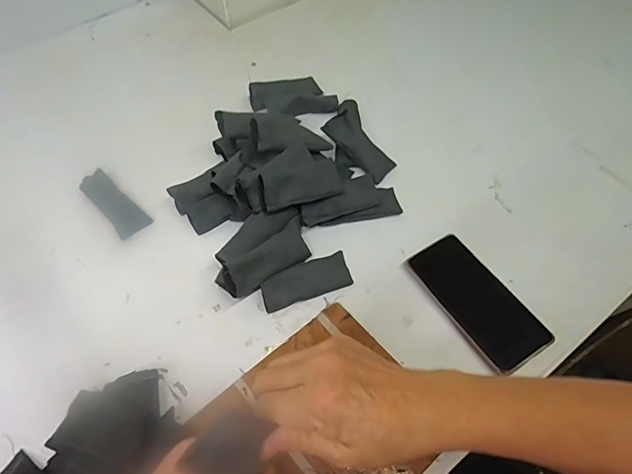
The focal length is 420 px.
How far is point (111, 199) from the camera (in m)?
0.507
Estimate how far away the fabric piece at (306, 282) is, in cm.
46.7
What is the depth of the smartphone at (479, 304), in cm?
45.8
